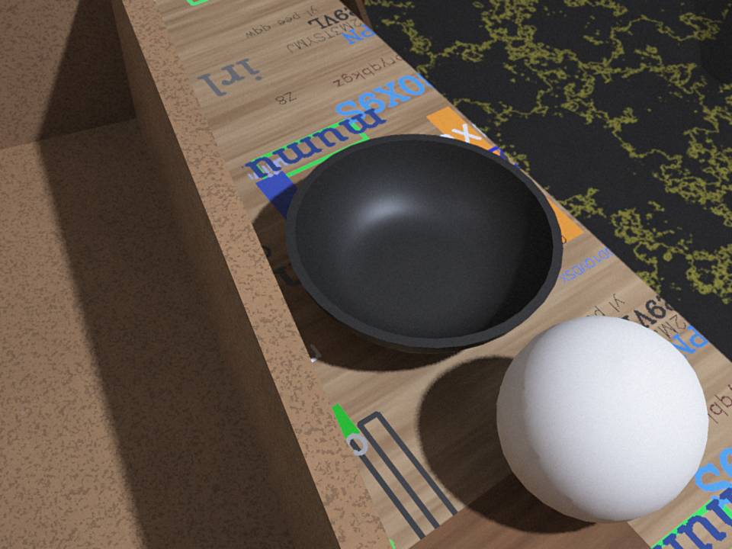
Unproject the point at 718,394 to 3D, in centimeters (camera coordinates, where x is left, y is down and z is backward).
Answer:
(-10.7, 3.6, -26.2)

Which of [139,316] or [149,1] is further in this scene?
[139,316]

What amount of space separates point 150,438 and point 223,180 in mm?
82

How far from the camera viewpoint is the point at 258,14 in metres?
0.36

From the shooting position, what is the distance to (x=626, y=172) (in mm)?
1512

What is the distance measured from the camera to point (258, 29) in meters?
0.36

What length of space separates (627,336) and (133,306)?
0.486 feet

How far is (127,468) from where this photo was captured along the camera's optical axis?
0.23 metres

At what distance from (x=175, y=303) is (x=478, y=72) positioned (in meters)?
1.47

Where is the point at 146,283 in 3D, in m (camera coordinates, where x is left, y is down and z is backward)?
(0.070, 0.003, -0.274)

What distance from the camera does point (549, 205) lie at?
0.27 meters

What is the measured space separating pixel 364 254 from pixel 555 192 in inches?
48.88

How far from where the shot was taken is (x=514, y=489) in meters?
0.24

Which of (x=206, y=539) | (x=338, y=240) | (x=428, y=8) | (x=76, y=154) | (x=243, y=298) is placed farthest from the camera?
(x=428, y=8)

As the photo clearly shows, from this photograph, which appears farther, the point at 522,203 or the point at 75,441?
the point at 522,203

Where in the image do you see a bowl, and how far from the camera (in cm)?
[423,242], 28.8 cm

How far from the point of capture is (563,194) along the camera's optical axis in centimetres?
147.3

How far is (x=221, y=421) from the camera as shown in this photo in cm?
24.5
